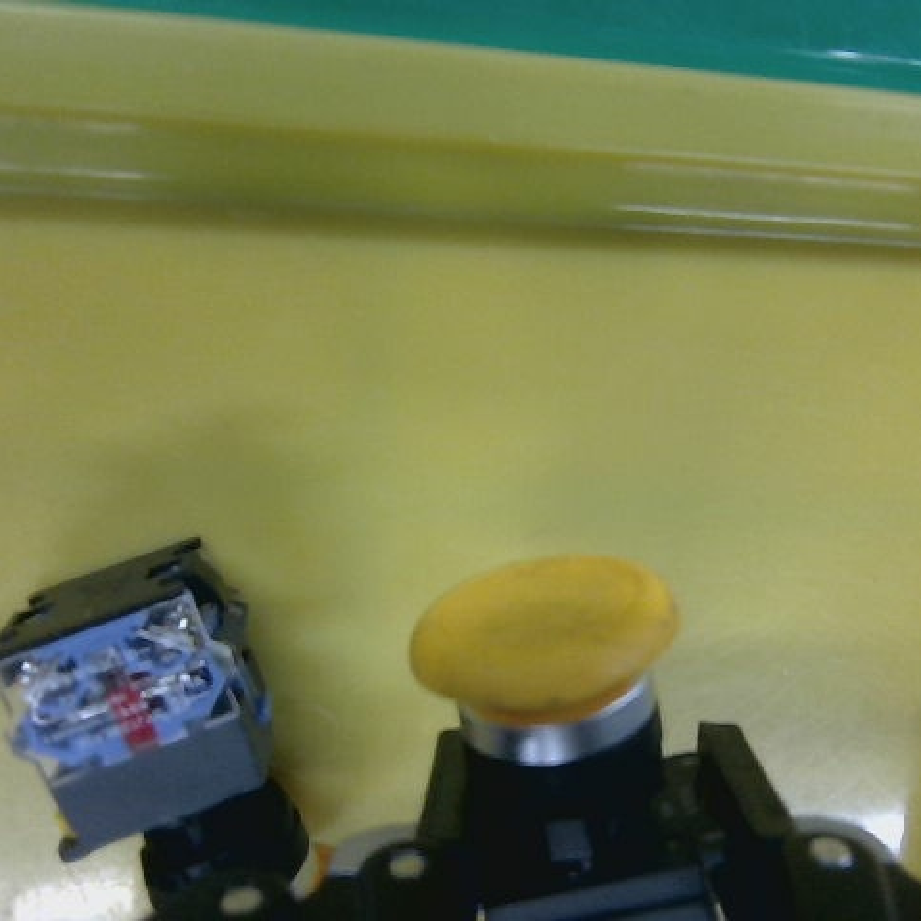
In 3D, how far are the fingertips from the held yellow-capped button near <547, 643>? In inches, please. 1.3
